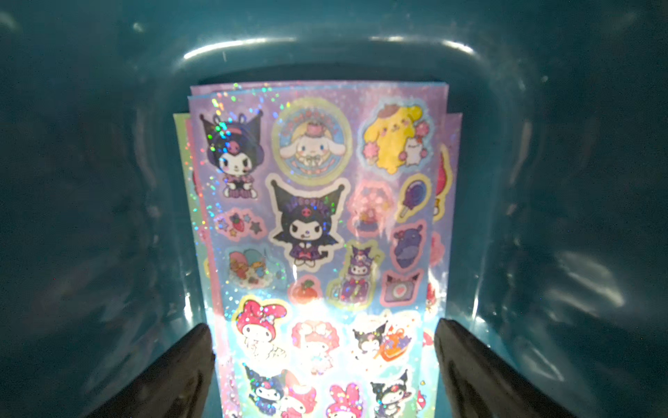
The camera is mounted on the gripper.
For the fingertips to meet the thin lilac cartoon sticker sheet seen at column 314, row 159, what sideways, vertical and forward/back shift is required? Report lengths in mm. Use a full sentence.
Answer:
Measured from the fingertips in the gripper frame, the thin lilac cartoon sticker sheet seen at column 314, row 159 lies 4 mm left, 66 mm up and 8 mm forward.
